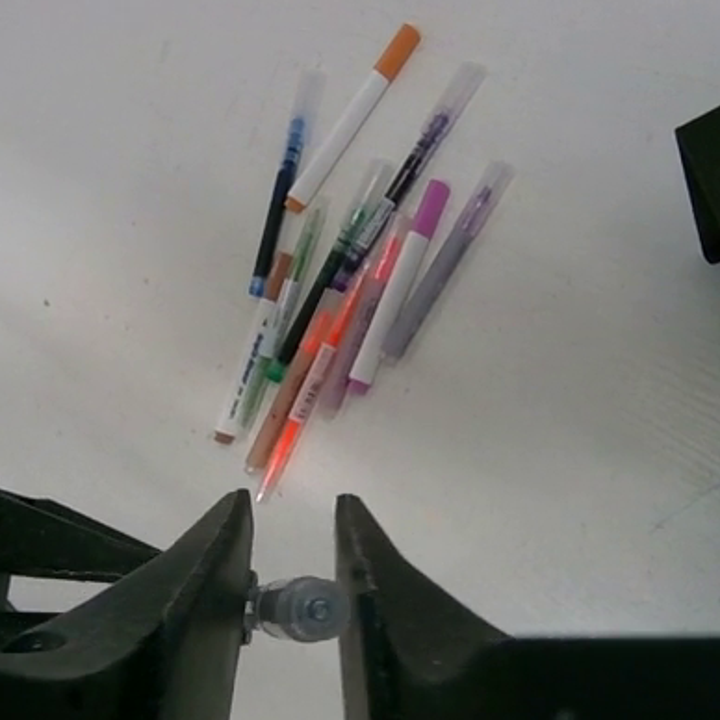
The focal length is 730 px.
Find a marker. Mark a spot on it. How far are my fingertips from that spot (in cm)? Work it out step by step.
Where the fingertips would meet: pixel (292, 507), depth: about 14.9 cm
Marker: pixel (407, 36), depth: about 41.0 cm
Ahead = object depth - fingertip depth = 41.0 - 14.9 = 26.1 cm
Right of the fingertips: about 5.4 cm
Down from the fingertips: about -23.8 cm
Straight-line distance = sqrt(ahead^2 + right^2 + down^2) = sqrt(26.1^2 + 5.4^2 + (-23.8)^2) = 35.7 cm
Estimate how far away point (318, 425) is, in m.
0.425
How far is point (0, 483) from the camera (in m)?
0.570
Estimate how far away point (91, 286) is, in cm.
53.8
